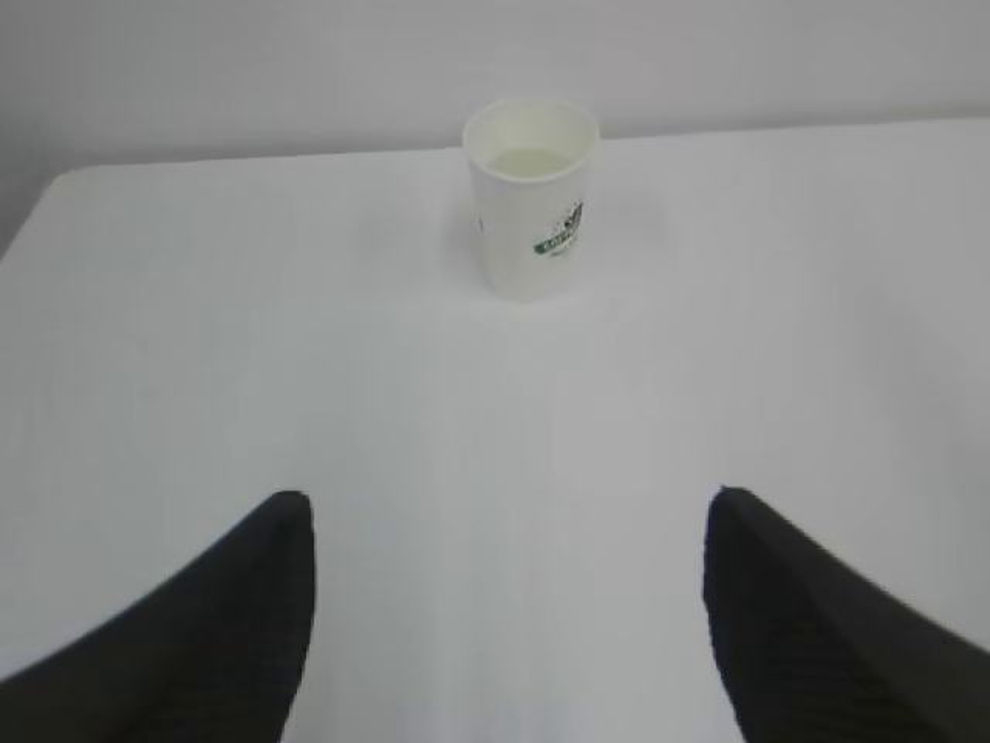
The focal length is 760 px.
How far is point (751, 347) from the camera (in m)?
0.48
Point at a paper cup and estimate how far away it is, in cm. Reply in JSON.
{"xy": [528, 147], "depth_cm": 49.9}
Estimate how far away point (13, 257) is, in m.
0.58
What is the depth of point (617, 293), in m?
0.52
